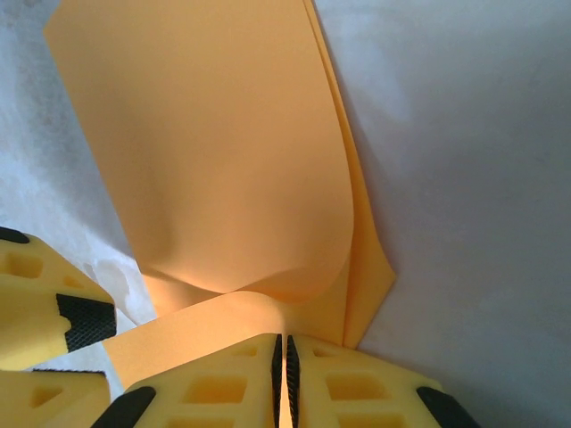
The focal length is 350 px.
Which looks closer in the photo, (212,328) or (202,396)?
(202,396)

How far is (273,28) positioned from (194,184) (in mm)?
48

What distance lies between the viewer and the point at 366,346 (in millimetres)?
80

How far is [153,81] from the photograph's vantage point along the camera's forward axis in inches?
3.93

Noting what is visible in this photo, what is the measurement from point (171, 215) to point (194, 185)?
1.7 centimetres

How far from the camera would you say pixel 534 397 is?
0.061 m

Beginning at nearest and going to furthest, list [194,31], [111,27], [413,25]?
[413,25]
[194,31]
[111,27]

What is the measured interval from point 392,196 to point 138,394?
0.192ft

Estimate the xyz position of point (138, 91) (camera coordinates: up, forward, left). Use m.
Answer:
(0.038, 0.105, 0.044)

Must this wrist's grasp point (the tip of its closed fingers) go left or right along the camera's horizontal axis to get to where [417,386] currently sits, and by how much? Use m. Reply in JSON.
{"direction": "right", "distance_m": 0.023}

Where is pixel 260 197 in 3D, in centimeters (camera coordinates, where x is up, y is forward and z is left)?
(0.5, 8.7, 0.6)

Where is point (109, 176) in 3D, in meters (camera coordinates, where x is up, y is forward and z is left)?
(0.016, 0.130, 0.066)

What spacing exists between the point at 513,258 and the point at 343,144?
3.6cm

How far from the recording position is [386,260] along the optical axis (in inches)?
2.80

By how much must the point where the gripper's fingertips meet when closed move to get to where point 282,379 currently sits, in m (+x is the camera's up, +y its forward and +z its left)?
(-0.009, 0.003, 0.002)

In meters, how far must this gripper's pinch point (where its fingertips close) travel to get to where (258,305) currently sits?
0.014

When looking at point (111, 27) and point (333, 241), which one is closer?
point (333, 241)

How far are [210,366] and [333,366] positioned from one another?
2.5 cm

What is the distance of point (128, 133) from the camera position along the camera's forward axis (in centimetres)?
11.5

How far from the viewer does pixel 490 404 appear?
6.6 centimetres

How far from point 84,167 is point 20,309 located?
0.211 ft

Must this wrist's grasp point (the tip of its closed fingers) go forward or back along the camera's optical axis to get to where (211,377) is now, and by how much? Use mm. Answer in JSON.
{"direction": "back", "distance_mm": 23}

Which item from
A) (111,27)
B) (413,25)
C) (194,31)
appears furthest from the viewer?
(111,27)

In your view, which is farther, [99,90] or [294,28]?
[99,90]

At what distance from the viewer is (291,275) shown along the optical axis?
87mm

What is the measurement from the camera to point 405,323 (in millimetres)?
72

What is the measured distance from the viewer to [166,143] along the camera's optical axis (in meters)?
0.104
